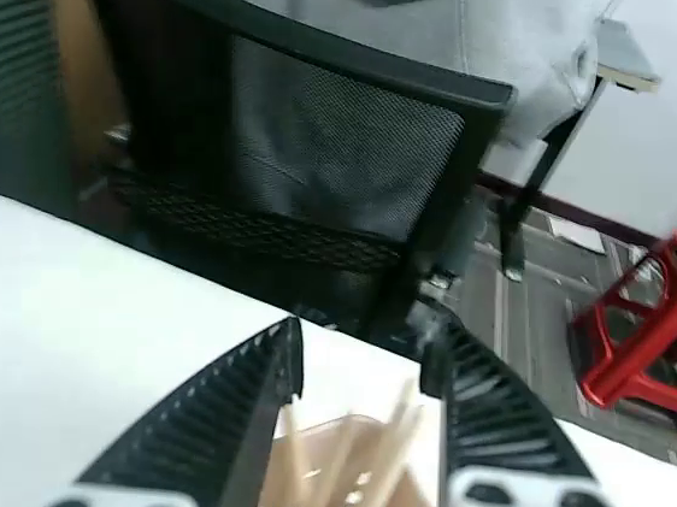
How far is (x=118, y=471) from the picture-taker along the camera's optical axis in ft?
0.27

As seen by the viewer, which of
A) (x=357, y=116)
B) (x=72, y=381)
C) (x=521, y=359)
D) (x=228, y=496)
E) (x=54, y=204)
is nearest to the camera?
(x=228, y=496)

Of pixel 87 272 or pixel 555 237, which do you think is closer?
pixel 87 272

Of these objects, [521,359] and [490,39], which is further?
[521,359]

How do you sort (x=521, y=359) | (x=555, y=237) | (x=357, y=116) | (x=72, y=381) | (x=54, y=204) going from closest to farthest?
(x=72, y=381)
(x=357, y=116)
(x=54, y=204)
(x=521, y=359)
(x=555, y=237)

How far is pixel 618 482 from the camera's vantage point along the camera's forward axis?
405 millimetres

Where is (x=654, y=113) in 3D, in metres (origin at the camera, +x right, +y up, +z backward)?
(0.968, 0.429, -1.698)

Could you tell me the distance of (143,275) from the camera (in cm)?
42.8

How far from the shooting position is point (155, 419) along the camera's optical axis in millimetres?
93

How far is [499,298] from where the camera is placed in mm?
1627

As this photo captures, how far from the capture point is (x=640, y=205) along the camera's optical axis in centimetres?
188.0

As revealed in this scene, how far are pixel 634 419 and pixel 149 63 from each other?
1406mm

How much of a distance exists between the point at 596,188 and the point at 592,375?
743 millimetres

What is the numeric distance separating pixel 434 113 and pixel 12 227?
356mm

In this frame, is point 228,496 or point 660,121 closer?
point 228,496

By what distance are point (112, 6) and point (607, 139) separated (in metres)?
1.66

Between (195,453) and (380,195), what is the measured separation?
48.2cm

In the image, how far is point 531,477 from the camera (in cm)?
8.2

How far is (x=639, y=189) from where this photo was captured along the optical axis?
6.073 ft

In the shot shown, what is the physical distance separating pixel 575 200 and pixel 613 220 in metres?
0.15

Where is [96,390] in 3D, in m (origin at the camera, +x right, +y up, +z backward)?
(-0.155, -0.088, -0.351)

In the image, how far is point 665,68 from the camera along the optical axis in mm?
1613

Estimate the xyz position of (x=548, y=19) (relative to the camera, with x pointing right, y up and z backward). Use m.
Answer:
(0.222, 0.247, -0.582)
